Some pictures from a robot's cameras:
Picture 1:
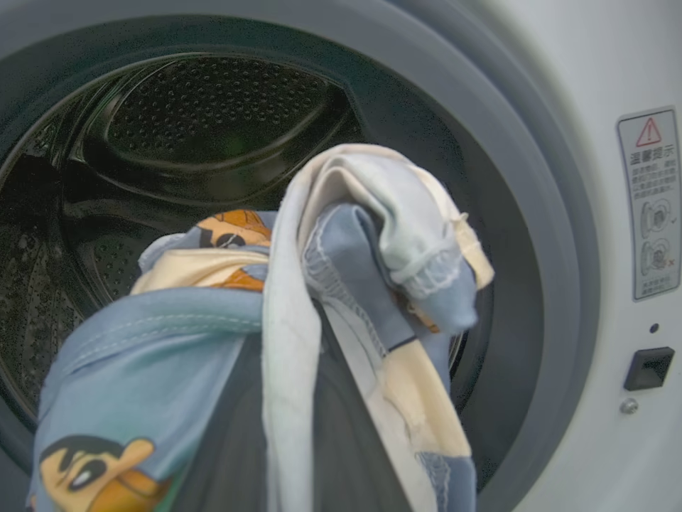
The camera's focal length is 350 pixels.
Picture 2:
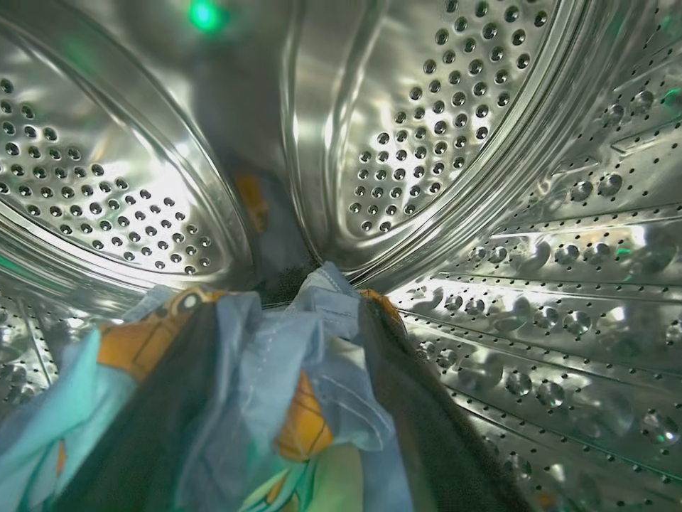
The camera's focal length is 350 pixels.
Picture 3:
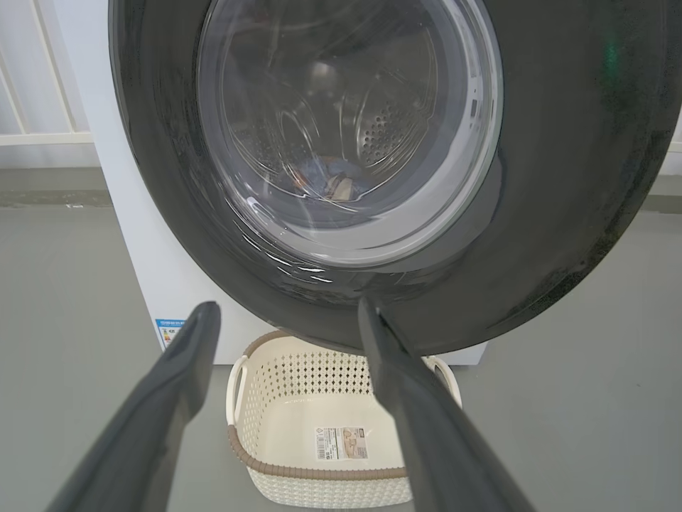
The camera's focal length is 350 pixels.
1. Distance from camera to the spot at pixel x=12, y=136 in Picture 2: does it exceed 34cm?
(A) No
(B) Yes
(A)
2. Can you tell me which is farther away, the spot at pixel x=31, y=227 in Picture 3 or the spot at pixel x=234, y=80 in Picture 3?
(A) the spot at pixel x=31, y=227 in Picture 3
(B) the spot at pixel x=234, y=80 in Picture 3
(A)
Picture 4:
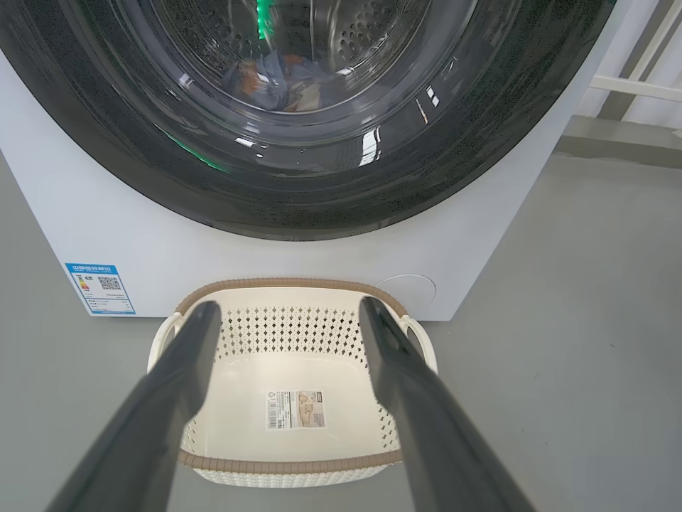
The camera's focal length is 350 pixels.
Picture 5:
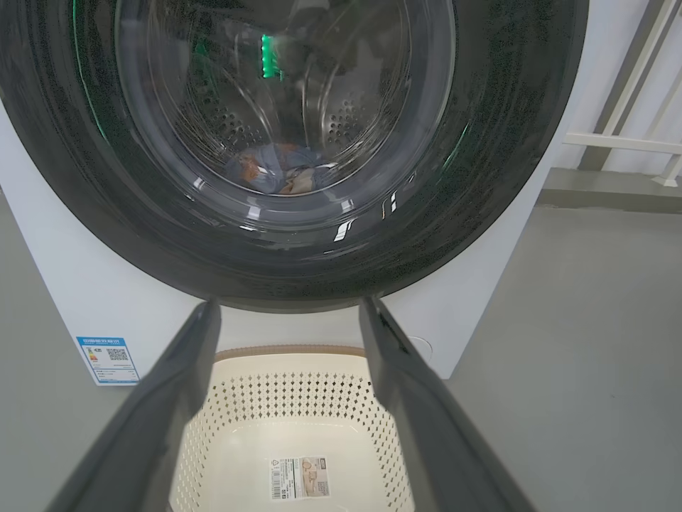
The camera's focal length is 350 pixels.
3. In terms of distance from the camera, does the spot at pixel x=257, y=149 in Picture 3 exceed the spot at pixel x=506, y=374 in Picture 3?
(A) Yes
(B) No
(B)
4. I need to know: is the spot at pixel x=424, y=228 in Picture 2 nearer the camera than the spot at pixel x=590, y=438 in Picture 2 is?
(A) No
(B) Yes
(A)
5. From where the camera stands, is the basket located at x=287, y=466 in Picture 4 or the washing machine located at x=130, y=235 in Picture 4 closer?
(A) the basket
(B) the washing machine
(A)
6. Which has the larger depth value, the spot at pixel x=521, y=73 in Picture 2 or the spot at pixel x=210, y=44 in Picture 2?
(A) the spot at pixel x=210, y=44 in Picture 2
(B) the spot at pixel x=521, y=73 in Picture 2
(B)
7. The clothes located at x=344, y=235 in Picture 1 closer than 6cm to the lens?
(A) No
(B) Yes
(A)
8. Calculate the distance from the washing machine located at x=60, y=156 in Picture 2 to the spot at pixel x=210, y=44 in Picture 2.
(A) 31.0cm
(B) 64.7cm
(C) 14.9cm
(C)
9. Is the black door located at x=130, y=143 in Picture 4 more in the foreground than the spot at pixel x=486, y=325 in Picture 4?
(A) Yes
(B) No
(A)
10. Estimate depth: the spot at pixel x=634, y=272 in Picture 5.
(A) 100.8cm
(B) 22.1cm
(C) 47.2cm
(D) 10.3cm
(A)
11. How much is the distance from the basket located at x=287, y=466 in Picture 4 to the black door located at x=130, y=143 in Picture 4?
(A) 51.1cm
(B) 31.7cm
(B)
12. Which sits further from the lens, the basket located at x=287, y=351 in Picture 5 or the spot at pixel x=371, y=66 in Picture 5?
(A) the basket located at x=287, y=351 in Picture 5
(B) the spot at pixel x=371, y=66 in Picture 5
(A)
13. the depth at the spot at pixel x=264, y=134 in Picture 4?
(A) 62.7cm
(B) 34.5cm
(B)
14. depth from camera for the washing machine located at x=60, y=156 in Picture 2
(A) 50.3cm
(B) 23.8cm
(B)
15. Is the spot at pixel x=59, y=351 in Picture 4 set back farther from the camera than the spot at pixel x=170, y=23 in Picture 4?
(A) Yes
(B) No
(A)
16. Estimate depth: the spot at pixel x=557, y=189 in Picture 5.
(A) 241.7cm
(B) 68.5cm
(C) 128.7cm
(C)
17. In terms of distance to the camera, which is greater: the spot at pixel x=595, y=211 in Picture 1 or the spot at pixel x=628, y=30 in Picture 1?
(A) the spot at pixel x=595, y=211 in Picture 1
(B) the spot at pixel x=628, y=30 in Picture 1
(A)
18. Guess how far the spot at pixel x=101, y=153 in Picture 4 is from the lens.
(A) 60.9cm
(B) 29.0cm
(B)
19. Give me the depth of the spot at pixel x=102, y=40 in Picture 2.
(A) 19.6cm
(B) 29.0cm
(A)
